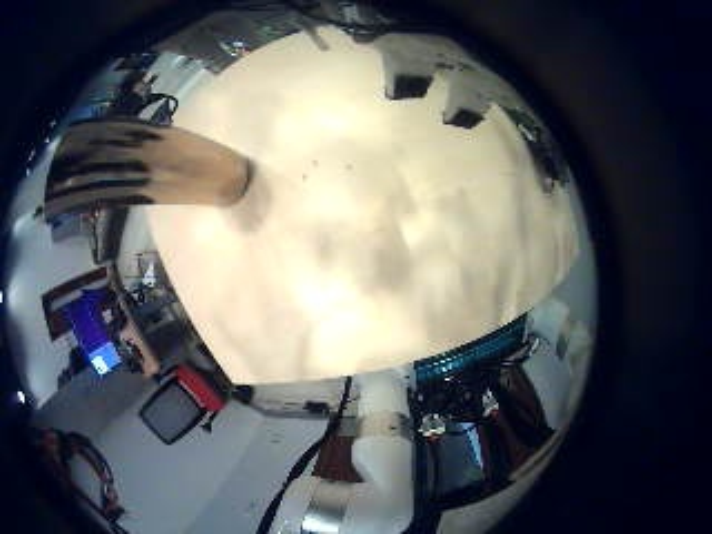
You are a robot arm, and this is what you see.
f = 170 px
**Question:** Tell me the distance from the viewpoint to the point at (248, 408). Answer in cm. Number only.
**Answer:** 185.1

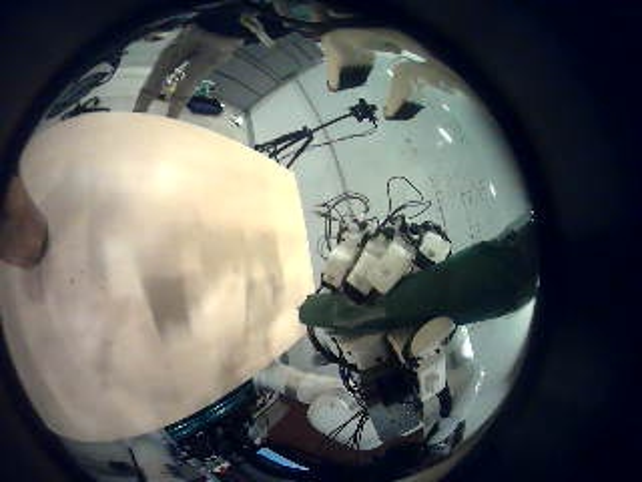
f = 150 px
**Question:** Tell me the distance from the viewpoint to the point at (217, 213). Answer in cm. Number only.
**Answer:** 32.7

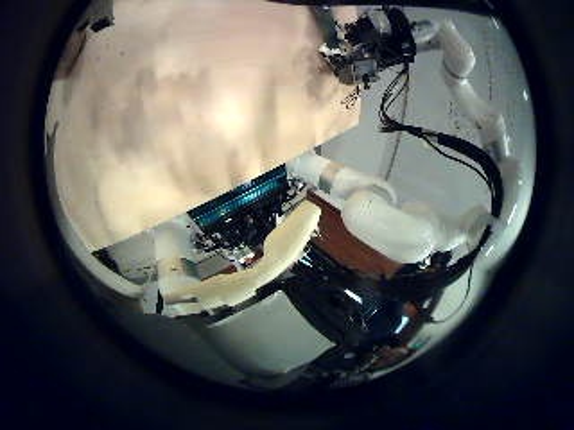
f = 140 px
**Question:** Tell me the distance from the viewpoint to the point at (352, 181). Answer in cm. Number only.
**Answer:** 32.7

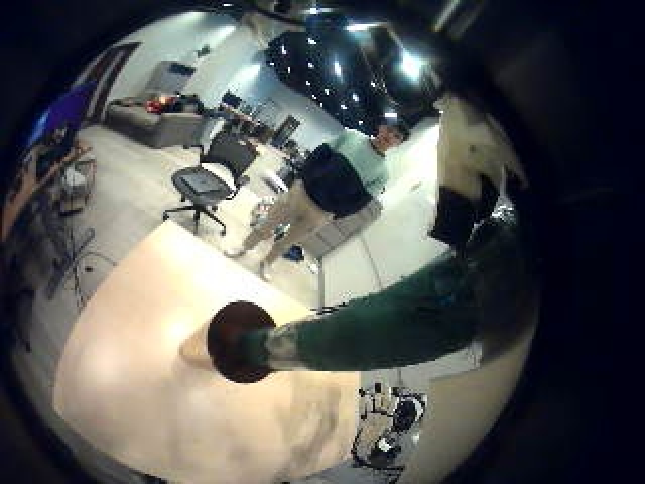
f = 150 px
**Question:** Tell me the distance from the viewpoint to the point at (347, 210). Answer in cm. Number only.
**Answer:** 89.9

